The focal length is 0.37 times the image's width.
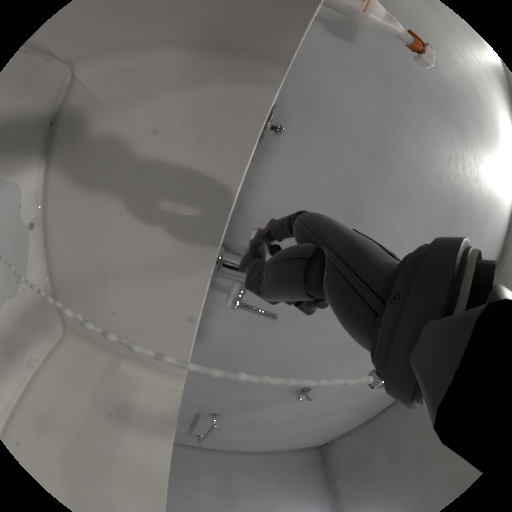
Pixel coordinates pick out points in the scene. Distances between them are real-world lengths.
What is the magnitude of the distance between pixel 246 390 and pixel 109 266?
60.5 centimetres

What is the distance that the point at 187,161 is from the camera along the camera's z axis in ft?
0.575

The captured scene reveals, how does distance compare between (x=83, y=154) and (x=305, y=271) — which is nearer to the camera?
(x=305, y=271)

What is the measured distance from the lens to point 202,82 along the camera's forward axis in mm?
139

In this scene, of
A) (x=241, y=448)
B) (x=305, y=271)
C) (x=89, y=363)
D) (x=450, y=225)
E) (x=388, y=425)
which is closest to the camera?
(x=305, y=271)

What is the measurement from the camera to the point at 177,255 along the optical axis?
21.6 cm

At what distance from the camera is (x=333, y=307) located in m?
0.071

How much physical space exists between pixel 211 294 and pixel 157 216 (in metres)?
0.234

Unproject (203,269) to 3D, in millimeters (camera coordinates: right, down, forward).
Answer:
(-65, 17, 227)

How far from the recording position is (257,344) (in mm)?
458

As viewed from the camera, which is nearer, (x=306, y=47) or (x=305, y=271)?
(x=305, y=271)

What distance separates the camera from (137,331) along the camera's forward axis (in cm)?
25.8

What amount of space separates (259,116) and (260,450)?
2.237m

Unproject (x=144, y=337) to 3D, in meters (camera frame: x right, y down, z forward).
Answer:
(-0.191, 0.139, 0.265)

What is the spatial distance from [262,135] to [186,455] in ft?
7.056

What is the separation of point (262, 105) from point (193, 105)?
74 mm

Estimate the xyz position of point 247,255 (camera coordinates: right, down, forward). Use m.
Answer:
(-0.007, 0.000, 0.160)

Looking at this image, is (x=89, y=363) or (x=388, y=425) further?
(x=388, y=425)

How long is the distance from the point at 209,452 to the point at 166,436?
1.728 metres

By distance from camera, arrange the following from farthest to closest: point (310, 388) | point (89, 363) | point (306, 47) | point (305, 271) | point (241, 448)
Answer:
point (241, 448)
point (310, 388)
point (89, 363)
point (306, 47)
point (305, 271)

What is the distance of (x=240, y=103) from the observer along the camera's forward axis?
0.511 ft

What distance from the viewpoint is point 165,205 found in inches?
7.52

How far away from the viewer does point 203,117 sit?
0.158 metres
